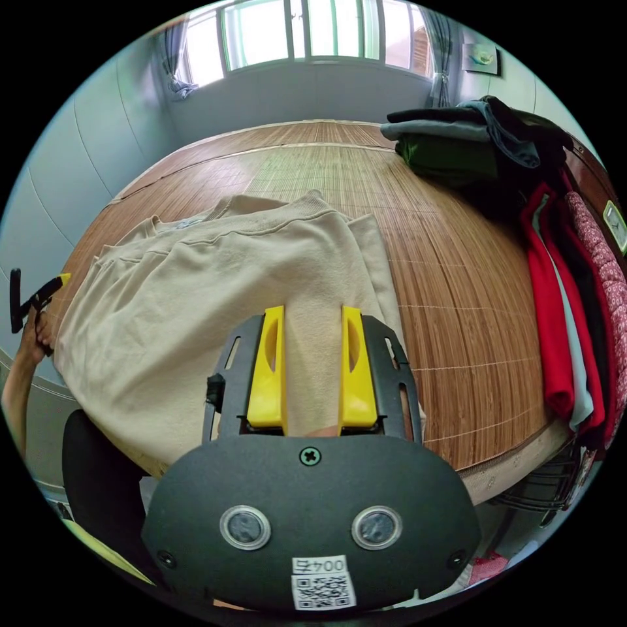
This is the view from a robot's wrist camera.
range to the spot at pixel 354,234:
224 mm.
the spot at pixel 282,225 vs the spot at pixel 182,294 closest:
The spot at pixel 182,294.
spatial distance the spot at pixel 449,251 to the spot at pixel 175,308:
389 mm.
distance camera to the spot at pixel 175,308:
167 mm.
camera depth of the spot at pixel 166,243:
237 mm.
